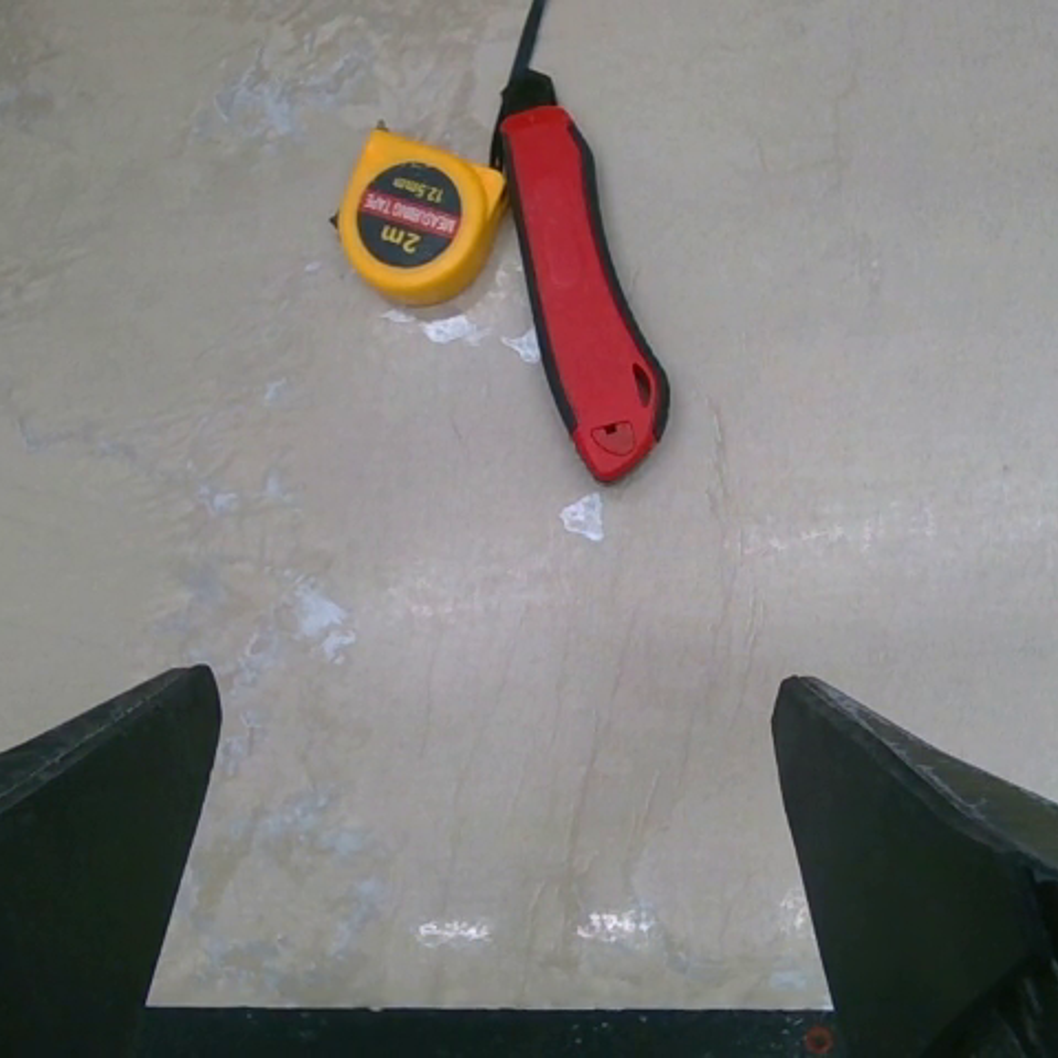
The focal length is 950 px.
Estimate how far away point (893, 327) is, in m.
0.342
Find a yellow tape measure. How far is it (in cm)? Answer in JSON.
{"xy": [422, 203], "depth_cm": 35.1}
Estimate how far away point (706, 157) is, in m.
0.357
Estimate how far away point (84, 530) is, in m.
0.388
